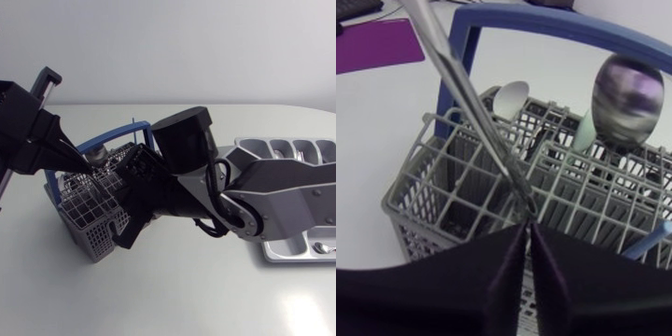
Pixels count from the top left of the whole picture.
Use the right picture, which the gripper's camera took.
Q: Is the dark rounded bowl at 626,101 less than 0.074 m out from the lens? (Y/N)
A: N
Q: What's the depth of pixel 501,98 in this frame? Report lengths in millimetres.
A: 211
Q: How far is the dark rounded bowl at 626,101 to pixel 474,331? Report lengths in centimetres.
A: 14.0
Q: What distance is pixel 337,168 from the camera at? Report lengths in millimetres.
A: 311
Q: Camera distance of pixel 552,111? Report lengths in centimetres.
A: 22.4
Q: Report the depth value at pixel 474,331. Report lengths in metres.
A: 0.040
